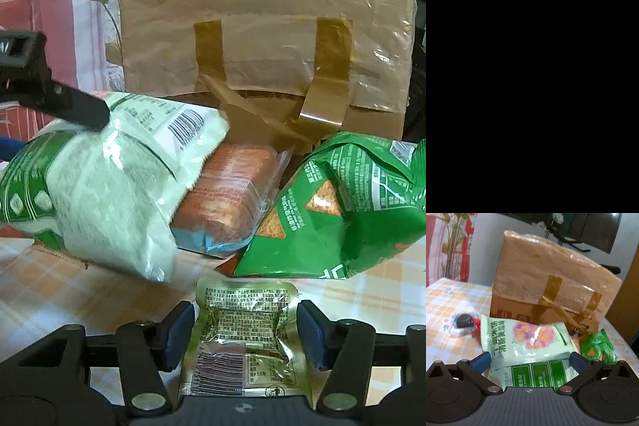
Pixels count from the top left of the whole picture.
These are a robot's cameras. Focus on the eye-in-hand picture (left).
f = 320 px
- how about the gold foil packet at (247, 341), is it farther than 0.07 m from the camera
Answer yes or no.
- yes
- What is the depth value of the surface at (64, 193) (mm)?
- 153 mm
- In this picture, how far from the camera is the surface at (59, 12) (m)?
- 0.555 m
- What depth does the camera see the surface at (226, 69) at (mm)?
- 270 mm
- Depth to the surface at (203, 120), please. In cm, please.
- 20.8 cm
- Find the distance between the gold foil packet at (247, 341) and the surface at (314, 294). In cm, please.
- 8.0 cm
